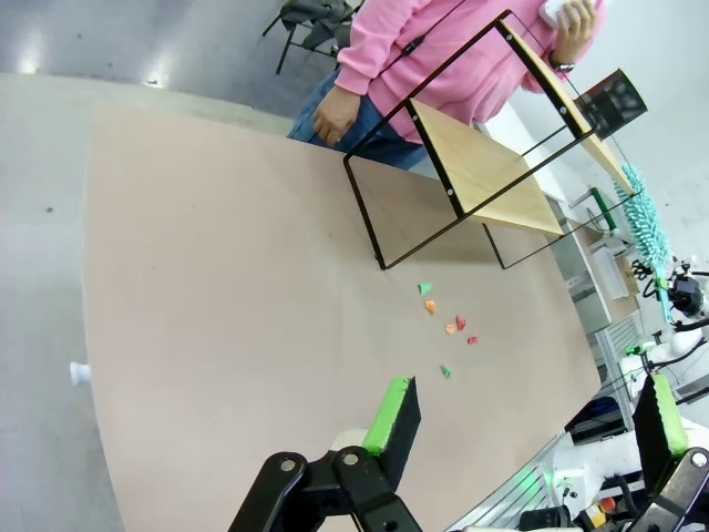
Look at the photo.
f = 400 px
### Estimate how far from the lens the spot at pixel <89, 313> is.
Around 31.9 cm.

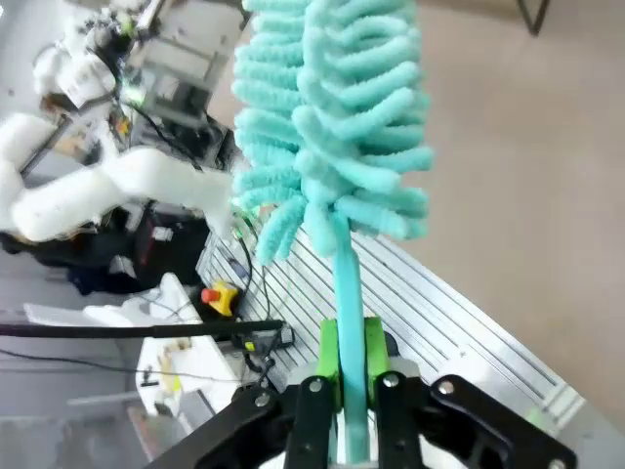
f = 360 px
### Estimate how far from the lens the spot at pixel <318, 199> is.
Around 11.8 cm.

